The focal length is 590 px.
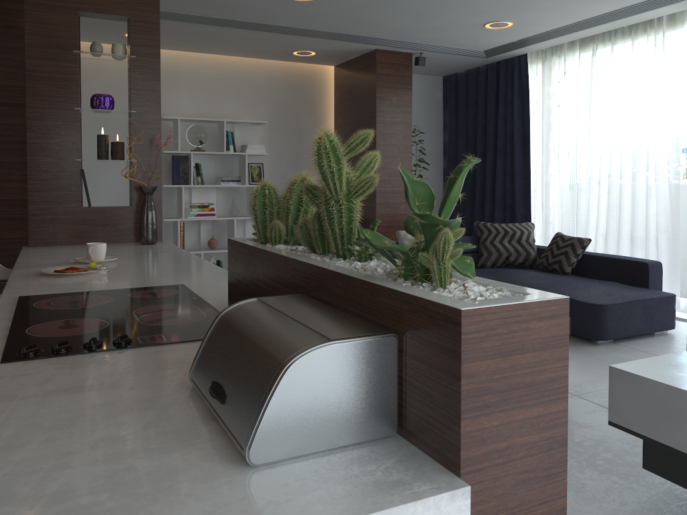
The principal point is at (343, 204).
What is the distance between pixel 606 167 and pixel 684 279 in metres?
1.26

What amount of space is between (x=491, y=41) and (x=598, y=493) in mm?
4747

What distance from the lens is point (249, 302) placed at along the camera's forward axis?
1.05m

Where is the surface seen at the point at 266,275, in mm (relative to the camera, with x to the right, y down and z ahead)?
(-175, 161, 1341)

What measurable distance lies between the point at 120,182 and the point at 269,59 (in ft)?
7.09

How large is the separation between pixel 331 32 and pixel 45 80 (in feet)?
9.54

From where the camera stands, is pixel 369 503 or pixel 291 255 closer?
pixel 369 503

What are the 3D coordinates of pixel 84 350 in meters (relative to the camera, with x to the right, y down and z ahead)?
(-0.54, 0.31, 1.24)

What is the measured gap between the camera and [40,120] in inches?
131

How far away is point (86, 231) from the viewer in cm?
344

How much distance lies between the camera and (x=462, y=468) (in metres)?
0.71

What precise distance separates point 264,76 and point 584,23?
351cm

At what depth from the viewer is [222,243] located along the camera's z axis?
22.3 feet

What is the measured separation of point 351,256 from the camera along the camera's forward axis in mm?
1190

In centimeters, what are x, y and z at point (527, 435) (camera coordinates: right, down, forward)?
(23, 29, 75)

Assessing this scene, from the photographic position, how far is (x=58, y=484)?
0.69m

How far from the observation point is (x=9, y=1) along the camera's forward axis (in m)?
4.31

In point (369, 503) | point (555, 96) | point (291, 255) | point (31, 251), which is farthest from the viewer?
point (555, 96)

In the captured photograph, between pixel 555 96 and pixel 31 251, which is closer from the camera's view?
pixel 31 251

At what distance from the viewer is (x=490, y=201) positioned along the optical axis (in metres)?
7.13

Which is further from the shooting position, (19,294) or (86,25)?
(86,25)

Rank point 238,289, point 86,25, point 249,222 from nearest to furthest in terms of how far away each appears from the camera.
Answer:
point 238,289
point 86,25
point 249,222

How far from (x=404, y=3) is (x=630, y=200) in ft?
9.06
